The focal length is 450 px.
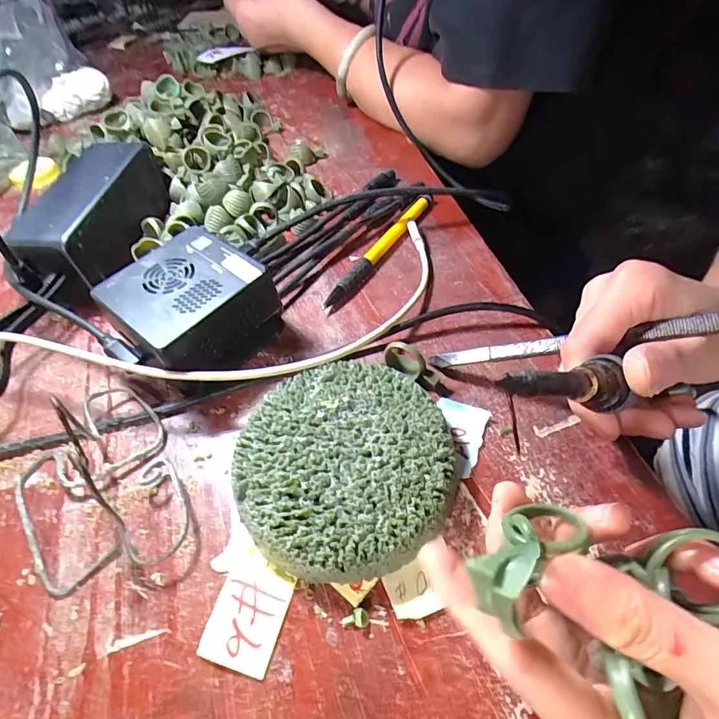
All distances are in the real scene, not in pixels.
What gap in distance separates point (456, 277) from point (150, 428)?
21.5 cm

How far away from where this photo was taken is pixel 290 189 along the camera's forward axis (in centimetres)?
34.7

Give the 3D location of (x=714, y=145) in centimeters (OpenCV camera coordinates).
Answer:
(107.6, -64.9, 135.8)

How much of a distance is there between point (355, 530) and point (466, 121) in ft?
1.154

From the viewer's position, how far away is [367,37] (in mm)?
424

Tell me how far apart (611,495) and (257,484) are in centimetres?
16.2

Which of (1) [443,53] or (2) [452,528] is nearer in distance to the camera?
(2) [452,528]

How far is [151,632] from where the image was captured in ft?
0.621

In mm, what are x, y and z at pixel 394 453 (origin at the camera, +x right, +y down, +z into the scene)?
(16, 43, 203)

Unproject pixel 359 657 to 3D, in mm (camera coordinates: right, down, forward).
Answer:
(0, 118, 177)

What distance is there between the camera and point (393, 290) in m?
0.303

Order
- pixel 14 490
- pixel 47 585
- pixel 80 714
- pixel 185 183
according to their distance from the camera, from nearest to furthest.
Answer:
1. pixel 80 714
2. pixel 47 585
3. pixel 14 490
4. pixel 185 183

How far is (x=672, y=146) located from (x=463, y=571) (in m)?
1.696

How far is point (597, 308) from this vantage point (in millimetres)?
199

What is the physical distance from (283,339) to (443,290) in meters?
0.111

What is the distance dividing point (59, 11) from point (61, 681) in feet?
2.707

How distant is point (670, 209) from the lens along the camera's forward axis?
133.3cm

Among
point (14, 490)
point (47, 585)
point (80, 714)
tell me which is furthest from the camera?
point (14, 490)

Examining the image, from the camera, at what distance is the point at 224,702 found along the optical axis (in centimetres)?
17.2

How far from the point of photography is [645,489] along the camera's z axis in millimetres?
207

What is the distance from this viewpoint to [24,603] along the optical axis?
201 mm

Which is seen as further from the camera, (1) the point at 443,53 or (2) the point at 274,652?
(1) the point at 443,53

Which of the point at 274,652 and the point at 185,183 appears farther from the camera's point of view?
the point at 185,183
